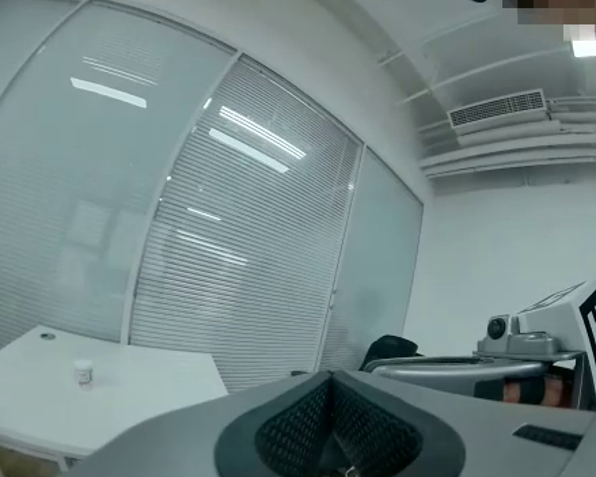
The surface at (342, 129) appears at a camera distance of 140.6 centimetres.
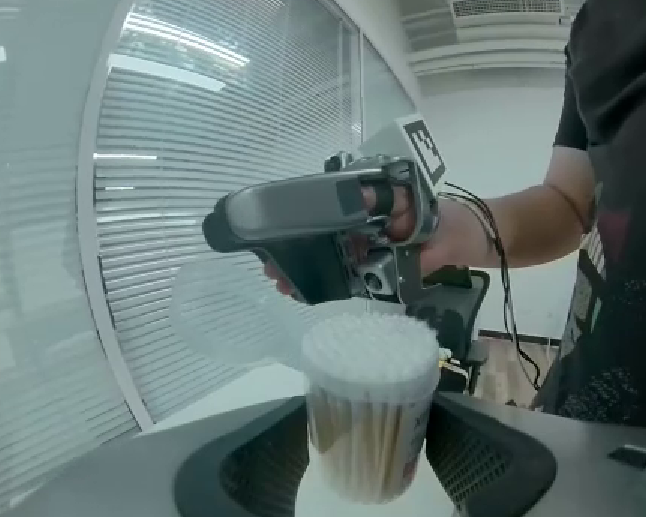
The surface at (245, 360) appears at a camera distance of 62.5 centimetres.
